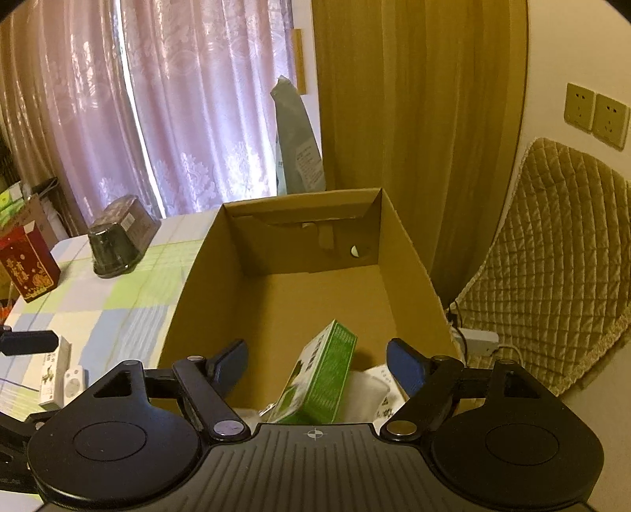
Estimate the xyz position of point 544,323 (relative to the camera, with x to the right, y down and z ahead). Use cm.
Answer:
(46.7, 10.4, 46.4)

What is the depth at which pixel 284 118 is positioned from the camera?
0.344 meters

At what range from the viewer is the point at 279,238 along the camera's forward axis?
398 mm

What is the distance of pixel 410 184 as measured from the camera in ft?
2.070

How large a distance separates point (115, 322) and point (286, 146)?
373mm

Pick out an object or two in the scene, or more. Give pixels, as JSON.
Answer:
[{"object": "green carton", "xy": [322, 380]}]

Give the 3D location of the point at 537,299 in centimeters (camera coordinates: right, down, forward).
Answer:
(46.8, 5.8, 49.1)

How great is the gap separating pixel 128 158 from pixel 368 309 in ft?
4.890

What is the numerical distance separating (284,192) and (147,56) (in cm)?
126.5

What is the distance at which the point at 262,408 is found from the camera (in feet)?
0.947

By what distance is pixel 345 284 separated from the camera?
416 millimetres

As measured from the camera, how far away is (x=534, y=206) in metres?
0.488

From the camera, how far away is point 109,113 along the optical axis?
104.6cm

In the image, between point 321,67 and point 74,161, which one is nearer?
point 321,67

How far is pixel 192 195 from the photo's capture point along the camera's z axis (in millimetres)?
1433

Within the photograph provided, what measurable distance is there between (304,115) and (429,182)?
0.367m

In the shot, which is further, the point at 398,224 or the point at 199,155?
the point at 199,155

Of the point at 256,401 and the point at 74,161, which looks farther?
the point at 74,161
